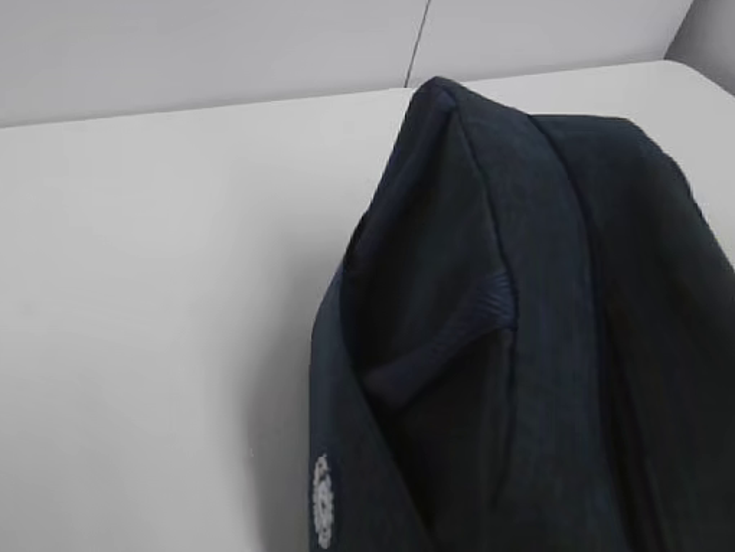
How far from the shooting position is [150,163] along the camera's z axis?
435 mm

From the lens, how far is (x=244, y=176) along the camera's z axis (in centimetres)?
44.5

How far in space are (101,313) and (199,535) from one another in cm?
12.4

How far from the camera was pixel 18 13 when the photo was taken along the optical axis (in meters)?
0.415

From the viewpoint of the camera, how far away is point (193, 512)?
0.316m

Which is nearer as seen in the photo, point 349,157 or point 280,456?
point 280,456

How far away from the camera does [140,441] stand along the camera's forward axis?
329 millimetres

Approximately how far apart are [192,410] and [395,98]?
291 mm

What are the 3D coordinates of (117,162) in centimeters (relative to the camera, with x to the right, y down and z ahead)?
(-15.4, -7.0, 42.9)

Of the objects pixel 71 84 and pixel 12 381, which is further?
pixel 71 84

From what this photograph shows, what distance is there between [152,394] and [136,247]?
0.092 meters

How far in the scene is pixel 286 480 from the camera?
33.0cm

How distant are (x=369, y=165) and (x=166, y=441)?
230 mm

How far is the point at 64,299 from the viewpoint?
0.364 meters

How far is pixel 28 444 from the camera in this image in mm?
317

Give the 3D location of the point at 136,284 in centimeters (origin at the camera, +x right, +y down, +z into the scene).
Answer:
(-12.4, 0.5, 37.9)
